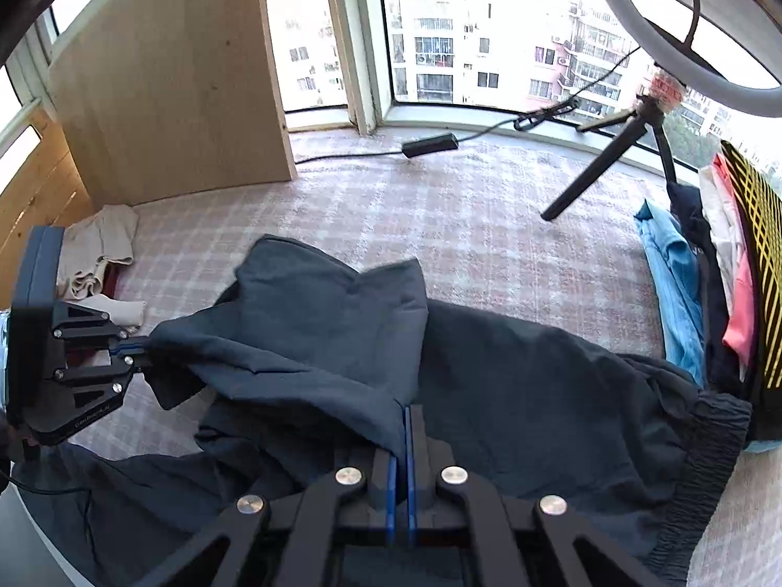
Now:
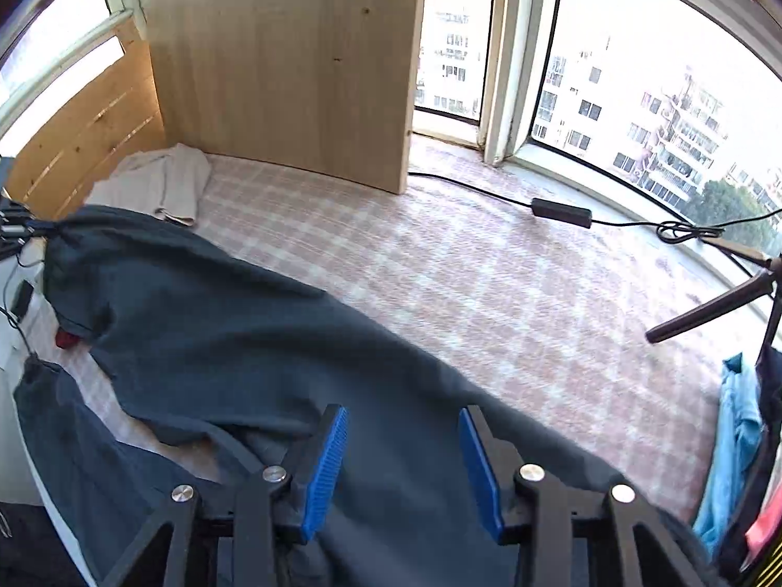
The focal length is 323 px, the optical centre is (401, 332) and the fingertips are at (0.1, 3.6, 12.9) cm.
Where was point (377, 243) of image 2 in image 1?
[279, 220]
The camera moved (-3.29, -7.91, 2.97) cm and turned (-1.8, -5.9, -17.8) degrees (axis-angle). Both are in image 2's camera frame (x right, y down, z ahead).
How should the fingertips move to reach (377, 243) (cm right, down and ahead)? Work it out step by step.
Same point in image 1: (279, 220)
Lens distortion: too large to triangulate
Estimated depth ≈ 30.1 cm
Right of the camera ≈ -2.2 cm
Down from the camera ≈ -8.5 cm
Offset = (right, down, depth) - fingertips = (-2.2, -8.5, 30.1) - (0.1, 3.6, 12.9) = (-2.3, -12.1, 17.2) cm
Would closing now pinch that exact spot? no
